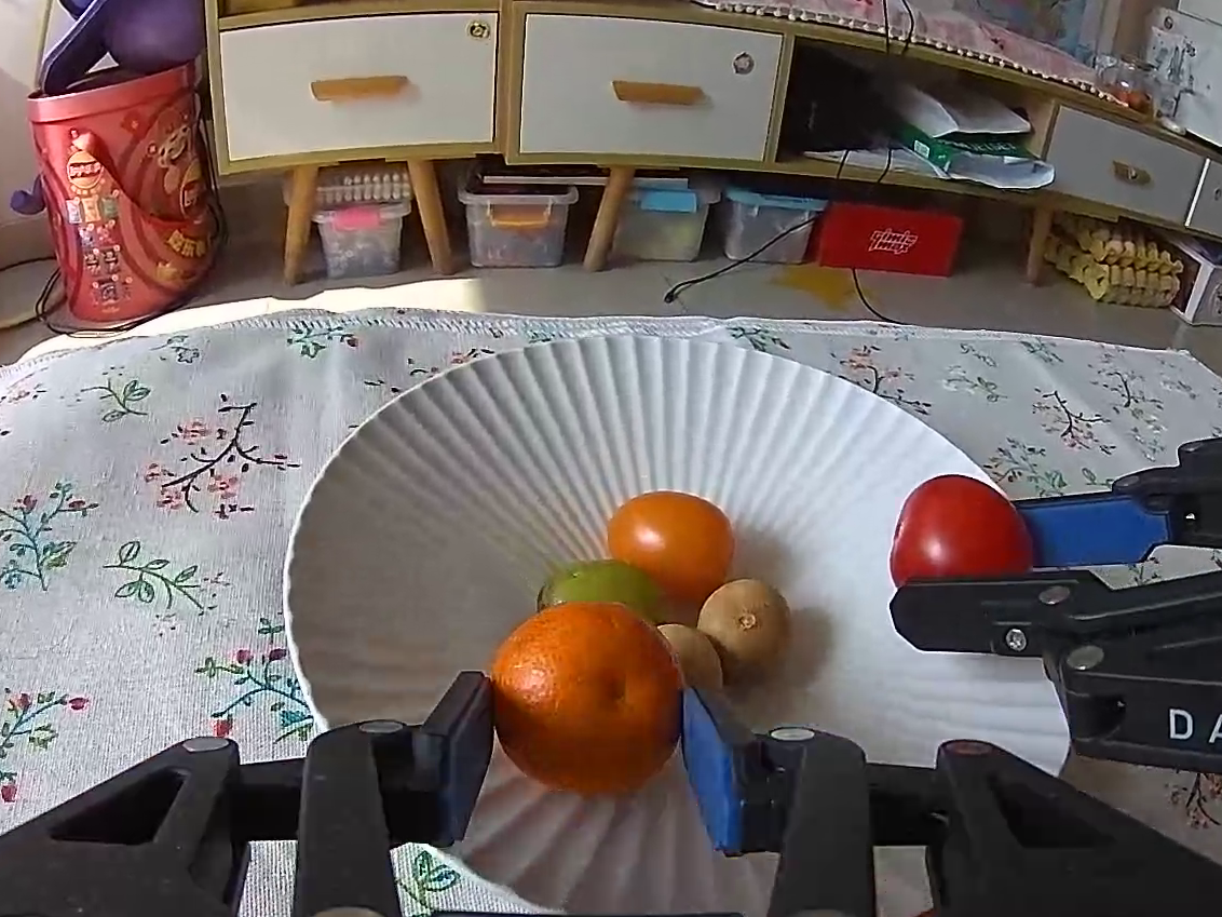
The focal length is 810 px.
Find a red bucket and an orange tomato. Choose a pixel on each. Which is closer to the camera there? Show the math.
Red bucket: at (121, 158), depth ≈ 86.1 cm
Orange tomato: at (678, 538), depth ≈ 22.1 cm
Depths: 22.1 < 86.1
Answer: orange tomato
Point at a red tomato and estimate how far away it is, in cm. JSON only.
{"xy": [961, 524], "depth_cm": 17.6}
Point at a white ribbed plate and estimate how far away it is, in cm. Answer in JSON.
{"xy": [426, 538], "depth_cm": 21.6}
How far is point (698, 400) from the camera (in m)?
0.272
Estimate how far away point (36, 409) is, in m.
0.258
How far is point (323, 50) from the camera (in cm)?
84.5
